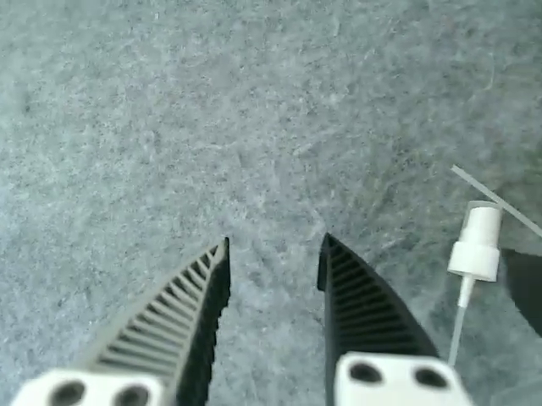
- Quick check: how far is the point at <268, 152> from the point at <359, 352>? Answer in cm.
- Roughly 15.7 centimetres.
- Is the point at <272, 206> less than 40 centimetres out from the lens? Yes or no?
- Yes.
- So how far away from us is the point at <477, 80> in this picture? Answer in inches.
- Roughly 8.6 inches.
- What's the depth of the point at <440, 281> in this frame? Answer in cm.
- Roughly 20.5 centimetres.
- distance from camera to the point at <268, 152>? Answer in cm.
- Roughly 22.7 centimetres.
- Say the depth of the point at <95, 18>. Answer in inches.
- Roughly 10.2 inches.
